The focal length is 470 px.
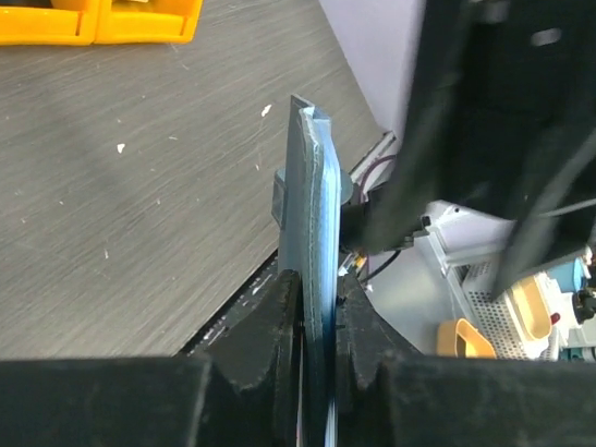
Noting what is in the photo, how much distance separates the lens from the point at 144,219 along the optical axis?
462 mm

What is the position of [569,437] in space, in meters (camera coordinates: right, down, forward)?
(0.018, 0.014, 0.030)

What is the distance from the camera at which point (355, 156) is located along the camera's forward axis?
31.27 inches

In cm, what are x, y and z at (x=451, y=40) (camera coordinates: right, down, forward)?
(6.3, -7.4, 18.8)

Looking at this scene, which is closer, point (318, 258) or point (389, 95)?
point (318, 258)

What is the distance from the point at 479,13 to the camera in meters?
0.193

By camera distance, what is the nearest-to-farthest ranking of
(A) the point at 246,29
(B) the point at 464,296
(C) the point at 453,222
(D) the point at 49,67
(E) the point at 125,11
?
(D) the point at 49,67 → (E) the point at 125,11 → (A) the point at 246,29 → (C) the point at 453,222 → (B) the point at 464,296

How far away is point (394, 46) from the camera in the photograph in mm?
808

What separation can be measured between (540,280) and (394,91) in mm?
576

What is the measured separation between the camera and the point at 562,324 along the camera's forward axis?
121.0 centimetres

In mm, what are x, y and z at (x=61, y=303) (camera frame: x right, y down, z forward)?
(-190, 65, 388)

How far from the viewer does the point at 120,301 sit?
42.6 centimetres

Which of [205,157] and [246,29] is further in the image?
[246,29]

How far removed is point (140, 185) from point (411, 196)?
335mm

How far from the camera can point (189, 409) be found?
3.8 cm

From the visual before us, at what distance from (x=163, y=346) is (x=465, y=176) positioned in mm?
337

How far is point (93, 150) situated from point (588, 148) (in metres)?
0.399

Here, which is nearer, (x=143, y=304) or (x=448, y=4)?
(x=448, y=4)

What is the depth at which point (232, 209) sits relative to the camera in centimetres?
55.4

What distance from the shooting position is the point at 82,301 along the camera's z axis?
0.400 m

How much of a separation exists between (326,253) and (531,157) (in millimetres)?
124

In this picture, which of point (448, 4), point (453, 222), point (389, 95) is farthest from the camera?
point (453, 222)

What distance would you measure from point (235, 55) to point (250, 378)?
606mm
